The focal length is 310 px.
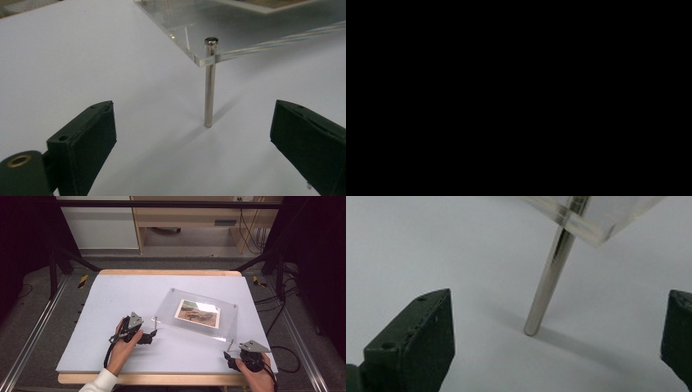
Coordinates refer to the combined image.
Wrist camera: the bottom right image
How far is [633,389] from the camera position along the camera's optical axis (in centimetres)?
11.9

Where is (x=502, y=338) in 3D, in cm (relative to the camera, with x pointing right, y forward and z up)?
(-0.7, 13.0, -1.9)

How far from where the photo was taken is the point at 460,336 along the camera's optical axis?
130 millimetres

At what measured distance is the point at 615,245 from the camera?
0.154 metres

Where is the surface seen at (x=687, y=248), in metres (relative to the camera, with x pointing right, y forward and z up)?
(0.088, 0.155, 0.024)

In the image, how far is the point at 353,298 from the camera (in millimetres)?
138

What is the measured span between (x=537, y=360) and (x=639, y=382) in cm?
4.2

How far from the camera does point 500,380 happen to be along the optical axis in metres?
0.121

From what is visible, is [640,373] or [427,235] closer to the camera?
[640,373]

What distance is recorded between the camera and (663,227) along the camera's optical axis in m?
0.162

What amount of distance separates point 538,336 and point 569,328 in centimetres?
1.4

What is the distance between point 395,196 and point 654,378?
0.158 metres

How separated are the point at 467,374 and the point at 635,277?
0.293ft

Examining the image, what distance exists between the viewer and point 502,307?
0.450 feet

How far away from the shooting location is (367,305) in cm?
13.6

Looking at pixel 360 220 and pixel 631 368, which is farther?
pixel 360 220
